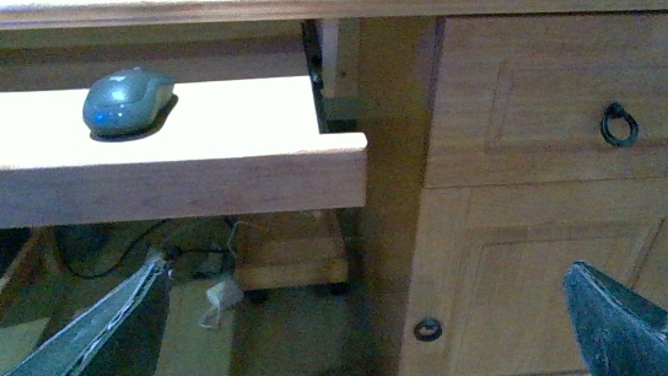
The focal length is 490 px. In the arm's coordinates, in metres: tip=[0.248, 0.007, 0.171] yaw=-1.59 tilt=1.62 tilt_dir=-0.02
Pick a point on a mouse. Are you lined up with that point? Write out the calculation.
Mouse: at (125, 101)
Going straight down, the gripper lands at: (361, 342)
Error right in the image ≈ -0.153 m
Error up in the image ≈ 0.255 m
Image right, in the arm's axes = (cos(yaw), sin(yaw)) = (cos(-1.59), sin(-1.59)) = (-0.019, -1.000)
Image up, in the arm's axes = (-sin(yaw), cos(yaw)) = (1.000, -0.019)
Move = error right × image right + error up × image up = -0.153 × (-0.019, -1.000) + 0.255 × (1.000, -0.019) = (0.258, 0.148) m
Goal = tip + move = (0.248, 0.007) + (0.258, 0.148) = (0.506, 0.155) m
Length of the move = √(0.258² + 0.148²) = 0.297 m
Lined up (within 0.02 m)? 0.297 ≥ 0.02, so no
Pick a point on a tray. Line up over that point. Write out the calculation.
Tray: at (201, 159)
Going straight down, the gripper lands at: (361, 342)
Error right in the image ≈ -0.088 m
Error up in the image ≈ 0.199 m
Image right, in the arm's axes = (cos(yaw), sin(yaw)) = (cos(-1.59), sin(-1.59)) = (-0.019, -1.000)
Image up, in the arm's axes = (-sin(yaw), cos(yaw)) = (1.000, -0.019)
Move = error right × image right + error up × image up = -0.088 × (-0.019, -1.000) + 0.199 × (1.000, -0.019) = (0.201, 0.084) m
Goal = tip + move = (0.248, 0.007) + (0.201, 0.084) = (0.449, 0.091) m
Length of the move = √(0.201² + 0.084²) = 0.218 m
Lined up to begin with (within 0.02 m)? 0.218 ≥ 0.02, so no
